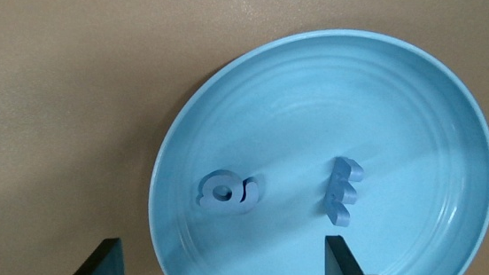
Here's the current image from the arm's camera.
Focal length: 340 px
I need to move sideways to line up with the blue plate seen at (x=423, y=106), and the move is 11.3 cm right.
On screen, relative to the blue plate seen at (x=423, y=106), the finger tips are lower.
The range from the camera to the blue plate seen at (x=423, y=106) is 19.7 cm.
